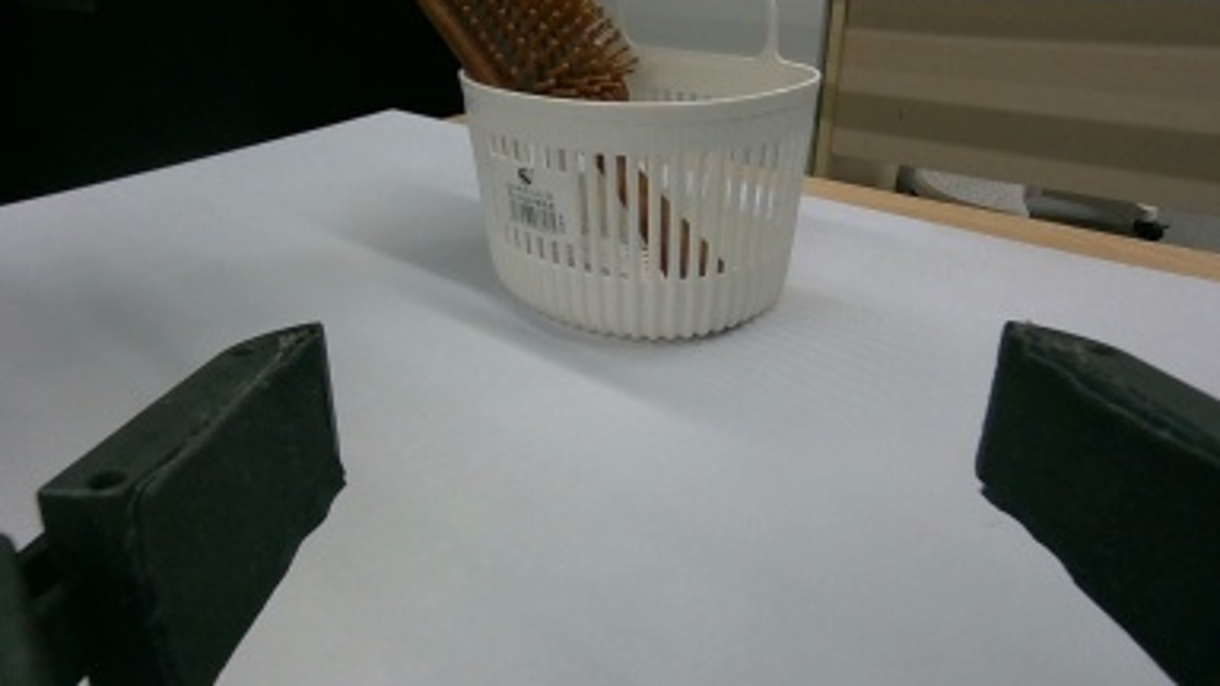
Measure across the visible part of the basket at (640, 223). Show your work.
Real size ~ 14.3 cm
Opposite edges: (474, 167), (812, 109)
Apparent size = sqrt((812 - 474)**2 + (167 - 109)**2) = 343 px
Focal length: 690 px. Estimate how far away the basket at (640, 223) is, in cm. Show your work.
Depth = focal length * real size / apparent size = 690 * 14.3 / 343 = 28.8 cm
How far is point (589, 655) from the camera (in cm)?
16.7
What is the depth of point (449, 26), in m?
0.318
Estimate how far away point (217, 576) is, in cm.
6.7
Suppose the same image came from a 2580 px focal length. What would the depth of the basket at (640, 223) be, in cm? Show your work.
Depth = focal length * real size / apparent size = 2580 * 14.3 / 343 = 107.6 cm
